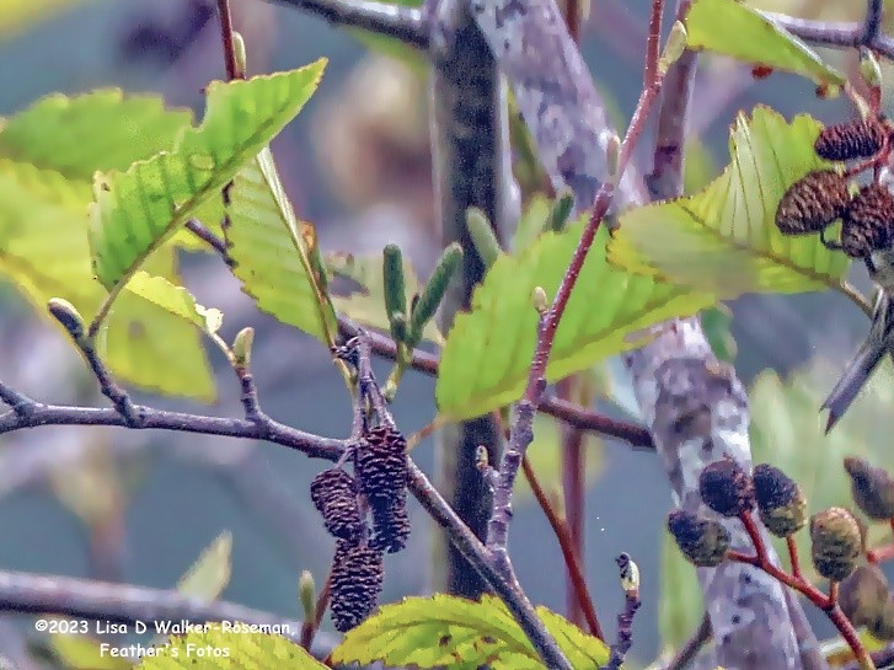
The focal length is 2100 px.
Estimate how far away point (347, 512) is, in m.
0.526
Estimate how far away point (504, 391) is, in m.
0.591
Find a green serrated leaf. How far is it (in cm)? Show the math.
Position in the image: (578, 336)
Endpoints: (438, 370), (708, 294)
Size in pixels = √((708 - 438)² + (370 - 294)²) = 280 px
True size ≈ 7.9 cm
Depth = focal length · true size / size in pixels = 2100 · 7.9 / 280 = 59.2 cm
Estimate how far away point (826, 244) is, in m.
0.592
